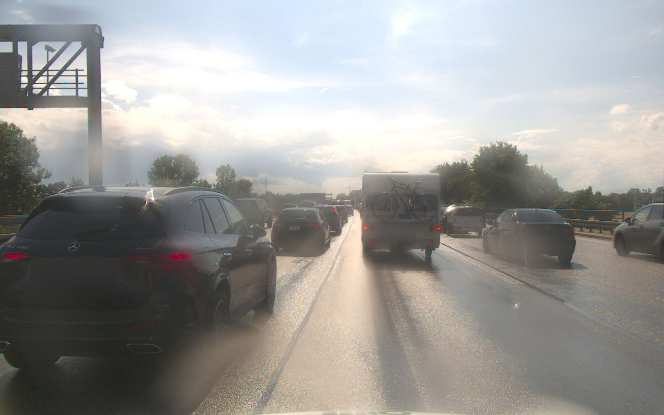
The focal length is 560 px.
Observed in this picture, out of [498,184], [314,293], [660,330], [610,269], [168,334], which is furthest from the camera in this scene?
[498,184]

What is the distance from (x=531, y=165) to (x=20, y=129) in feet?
180

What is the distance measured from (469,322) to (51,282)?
5.08m

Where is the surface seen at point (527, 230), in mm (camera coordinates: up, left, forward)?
(-654, -4932, 14449)

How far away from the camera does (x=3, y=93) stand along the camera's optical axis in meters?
22.0

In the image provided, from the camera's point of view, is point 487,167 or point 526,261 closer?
point 526,261

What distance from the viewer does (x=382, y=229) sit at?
595 inches

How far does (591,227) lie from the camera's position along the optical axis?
31.5m

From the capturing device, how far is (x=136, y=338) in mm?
4000

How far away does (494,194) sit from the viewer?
68854mm

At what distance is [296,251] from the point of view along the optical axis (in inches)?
718

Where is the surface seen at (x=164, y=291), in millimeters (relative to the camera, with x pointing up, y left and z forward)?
(-604, 1252, 4041)

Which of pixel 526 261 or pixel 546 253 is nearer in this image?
pixel 546 253

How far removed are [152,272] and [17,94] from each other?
20.6 meters

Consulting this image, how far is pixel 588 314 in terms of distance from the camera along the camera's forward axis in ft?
26.2

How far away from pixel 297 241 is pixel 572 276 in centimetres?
818

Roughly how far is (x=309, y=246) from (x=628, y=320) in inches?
433

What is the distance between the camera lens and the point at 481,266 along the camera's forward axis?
14300 mm

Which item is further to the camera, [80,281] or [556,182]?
[556,182]

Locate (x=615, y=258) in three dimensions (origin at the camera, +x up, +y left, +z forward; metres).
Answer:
(-1.50, -8.04, 16.17)

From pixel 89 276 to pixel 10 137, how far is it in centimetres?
5238

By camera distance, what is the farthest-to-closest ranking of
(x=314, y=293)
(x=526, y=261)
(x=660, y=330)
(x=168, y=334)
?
(x=526, y=261) > (x=314, y=293) > (x=660, y=330) > (x=168, y=334)

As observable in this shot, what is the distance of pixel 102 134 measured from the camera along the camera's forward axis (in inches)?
849
